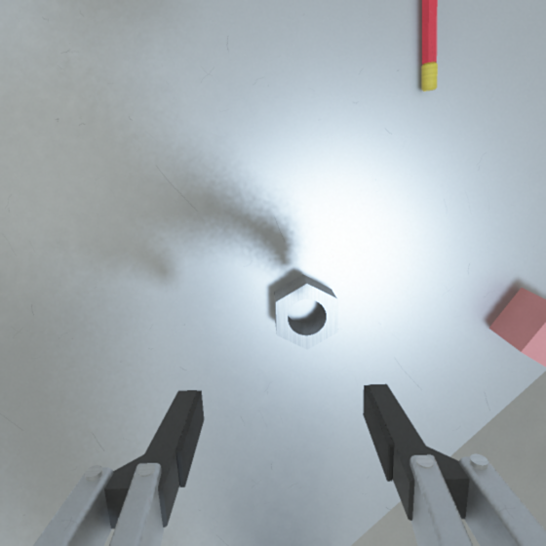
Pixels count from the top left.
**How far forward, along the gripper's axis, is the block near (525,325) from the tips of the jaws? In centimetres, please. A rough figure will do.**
10

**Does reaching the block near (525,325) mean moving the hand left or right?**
right

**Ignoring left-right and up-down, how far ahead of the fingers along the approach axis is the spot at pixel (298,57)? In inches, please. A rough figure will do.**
4

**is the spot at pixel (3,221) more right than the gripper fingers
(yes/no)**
No

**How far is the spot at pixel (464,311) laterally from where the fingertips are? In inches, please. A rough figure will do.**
5 to the right

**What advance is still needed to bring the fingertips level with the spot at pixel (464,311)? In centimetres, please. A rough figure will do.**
12

